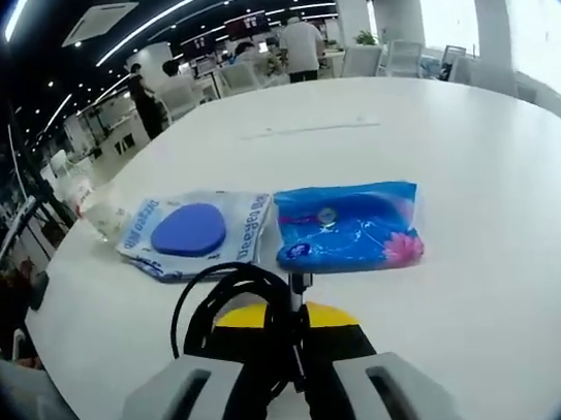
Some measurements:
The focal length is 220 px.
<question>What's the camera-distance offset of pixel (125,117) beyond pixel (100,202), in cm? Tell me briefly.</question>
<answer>Pixel (125,117) is farther by 346 cm.</answer>
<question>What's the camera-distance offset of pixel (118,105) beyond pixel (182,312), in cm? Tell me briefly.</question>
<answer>Pixel (118,105) is farther by 359 cm.</answer>
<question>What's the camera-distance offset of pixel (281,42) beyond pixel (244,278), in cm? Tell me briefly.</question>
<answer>Pixel (281,42) is farther by 190 cm.</answer>
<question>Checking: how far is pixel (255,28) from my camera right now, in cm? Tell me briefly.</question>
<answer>About 222 cm.</answer>
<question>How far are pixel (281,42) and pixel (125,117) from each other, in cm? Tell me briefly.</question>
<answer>Looks like 387 cm.</answer>
